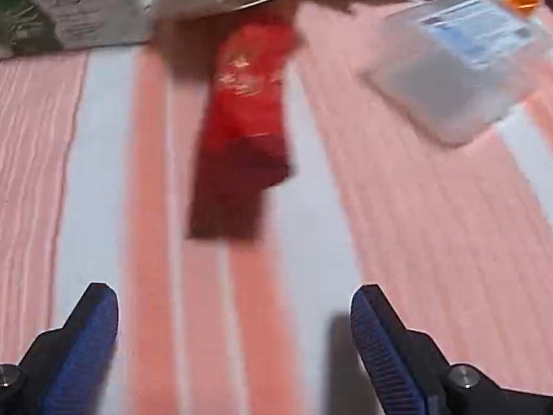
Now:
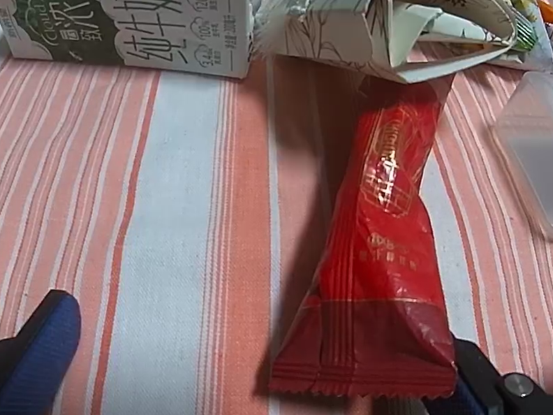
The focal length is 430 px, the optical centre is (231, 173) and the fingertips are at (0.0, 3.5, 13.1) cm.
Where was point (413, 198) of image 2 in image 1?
[266, 87]
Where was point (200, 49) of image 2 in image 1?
[113, 25]
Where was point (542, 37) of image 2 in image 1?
out of view
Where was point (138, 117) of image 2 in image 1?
[75, 83]
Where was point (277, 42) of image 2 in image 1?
[163, 8]
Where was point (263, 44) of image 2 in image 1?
[154, 12]
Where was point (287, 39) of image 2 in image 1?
[164, 4]
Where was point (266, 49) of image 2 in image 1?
[156, 15]
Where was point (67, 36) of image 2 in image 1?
[21, 35]
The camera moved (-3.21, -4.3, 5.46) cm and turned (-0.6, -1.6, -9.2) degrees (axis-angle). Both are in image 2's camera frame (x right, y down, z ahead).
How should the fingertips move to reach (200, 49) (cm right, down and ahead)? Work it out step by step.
Same point in image 1: (113, 25)
Lens distortion: too large to triangulate
Estimated depth ~ 17.0 cm
Right of the camera ~ -1.3 cm
Down from the camera ~ -5.1 cm
Offset = (right, down, depth) - fingertips = (-1.3, -5.1, 17.0) - (0.0, 3.5, 13.1) = (-1.3, -8.6, 3.9) cm
Between the fingers? no
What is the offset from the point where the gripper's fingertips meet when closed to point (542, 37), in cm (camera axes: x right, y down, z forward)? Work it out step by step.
Same point in image 1: out of view, so can't triangulate
Estimated depth ~ 16.6 cm
Right of the camera ~ 15.7 cm
Down from the camera ~ -6.8 cm
Offset = (right, down, depth) - fingertips = (15.7, -6.8, 16.6) - (0.0, 3.5, 13.1) = (15.7, -10.3, 3.5) cm
Between the fingers? no
